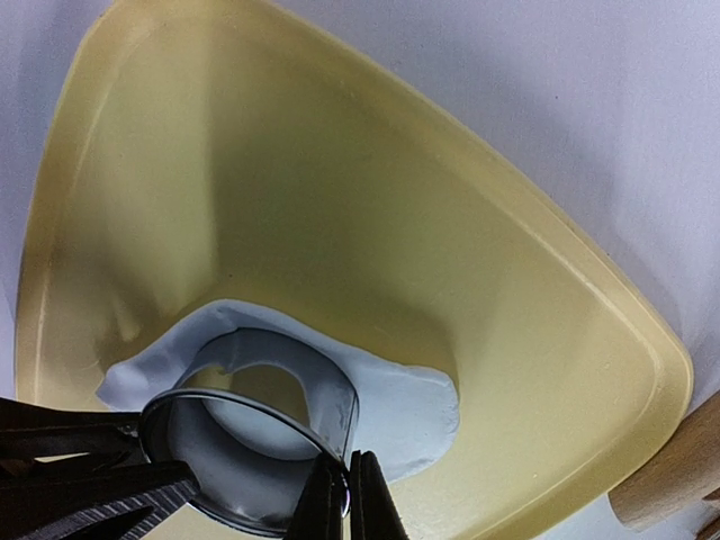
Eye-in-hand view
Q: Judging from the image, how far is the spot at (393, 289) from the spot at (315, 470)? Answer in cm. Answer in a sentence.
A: The spot at (393, 289) and the spot at (315, 470) are 5.0cm apart.
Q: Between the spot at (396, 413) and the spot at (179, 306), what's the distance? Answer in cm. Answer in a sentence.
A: The straight-line distance between the spot at (396, 413) and the spot at (179, 306) is 7.5cm.
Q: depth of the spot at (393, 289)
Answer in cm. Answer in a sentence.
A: The spot at (393, 289) lies at roughly 10.2cm from the camera.
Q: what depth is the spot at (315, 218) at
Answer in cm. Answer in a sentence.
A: The depth at the spot at (315, 218) is 9.8cm.
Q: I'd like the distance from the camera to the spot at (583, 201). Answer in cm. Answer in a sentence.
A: By my estimate, the spot at (583, 201) is 8.7cm from the camera.
